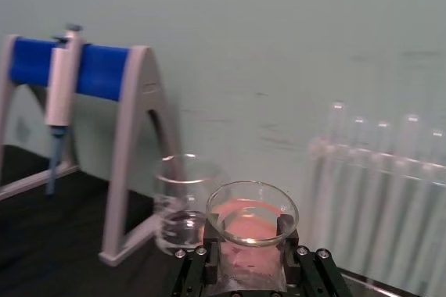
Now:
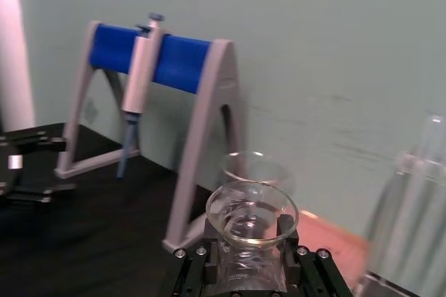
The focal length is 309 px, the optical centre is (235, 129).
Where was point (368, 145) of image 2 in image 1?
[291, 136]
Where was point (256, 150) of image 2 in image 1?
[189, 152]
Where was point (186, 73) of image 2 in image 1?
[108, 81]
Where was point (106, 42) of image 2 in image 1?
[25, 56]
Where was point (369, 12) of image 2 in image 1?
[276, 12]
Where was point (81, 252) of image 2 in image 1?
[8, 277]
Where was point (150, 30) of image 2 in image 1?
[68, 40]
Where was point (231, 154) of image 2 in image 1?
[164, 158]
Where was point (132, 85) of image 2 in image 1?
[53, 97]
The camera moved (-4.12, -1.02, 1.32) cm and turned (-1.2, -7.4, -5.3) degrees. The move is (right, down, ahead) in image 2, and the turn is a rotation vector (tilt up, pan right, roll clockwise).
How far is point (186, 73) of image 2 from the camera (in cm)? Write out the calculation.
Match in image 1: (108, 81)
Lens distortion: small
Without the rotation = (108, 81) rotated by (1.2, 7.4, 5.3) degrees = (157, 67)
Parallax in x = 157 - 186 = -29 px
Pixels from centre = 157 - 235 = -78 px
Depth = (focal length · move right - pixels from centre · move ahead) / parallax = (309 · (-4.12) - (-78) · 1.32) / (-29) = (-1273.08 - (-102.96)) / (-29) = -1170.12 / (-29) = 40.3 cm
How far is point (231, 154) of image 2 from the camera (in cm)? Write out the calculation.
Match in image 1: (164, 158)
Lens distortion: small
Without the rotation = (164, 158) rotated by (1.2, 7.4, 5.3) degrees = (203, 146)
Parallax in x = 203 - 231 = -28 px
Pixels from centre = 203 - 235 = -32 px
Depth = (focal length · move right - pixels from centre · move ahead) / parallax = (309 · (-4.12) - (-32) · 1.32) / (-28) = (-1273.08 - (-42.24)) / (-28) = -1230.84 / (-28) = 44.0 cm
